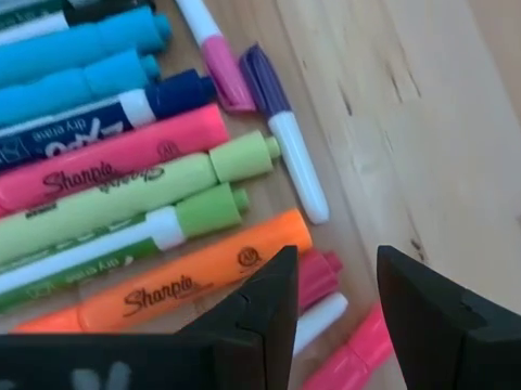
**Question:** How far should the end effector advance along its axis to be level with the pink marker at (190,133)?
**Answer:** About 5 cm along the axis.

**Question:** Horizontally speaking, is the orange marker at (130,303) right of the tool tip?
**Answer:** no

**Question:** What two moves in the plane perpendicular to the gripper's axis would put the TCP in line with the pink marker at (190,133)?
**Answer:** In the gripper's own frame, pointing the fingers straight at the pink marker at (190,133) calls for a shift of 6 cm to the left and 3 cm up.

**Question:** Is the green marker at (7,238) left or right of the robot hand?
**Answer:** I'd say left.

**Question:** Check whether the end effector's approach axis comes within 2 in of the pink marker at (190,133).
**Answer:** no

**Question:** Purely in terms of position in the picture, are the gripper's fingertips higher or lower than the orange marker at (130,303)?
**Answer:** In the picture, the gripper's fingertips appear higher than the orange marker at (130,303).

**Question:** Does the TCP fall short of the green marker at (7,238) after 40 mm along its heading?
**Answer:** no

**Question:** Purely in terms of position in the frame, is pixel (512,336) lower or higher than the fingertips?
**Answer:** In the frame, pixel (512,336) appears lower than the fingertips.

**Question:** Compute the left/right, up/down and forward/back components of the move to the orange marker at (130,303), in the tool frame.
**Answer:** It's 8 cm to the left, 3 cm down and 2 cm forward.

